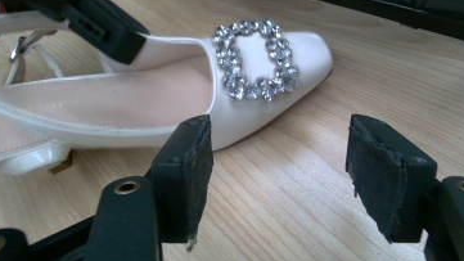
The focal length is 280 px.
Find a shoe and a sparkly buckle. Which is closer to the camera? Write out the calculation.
Shoe: pixel (121, 108), depth: about 17.8 cm
Sparkly buckle: pixel (266, 88), depth: about 15.2 cm
Compare the depths: 15.2 < 17.8
Closer: sparkly buckle
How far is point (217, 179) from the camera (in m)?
0.169
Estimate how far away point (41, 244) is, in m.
0.060
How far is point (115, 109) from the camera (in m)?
0.177
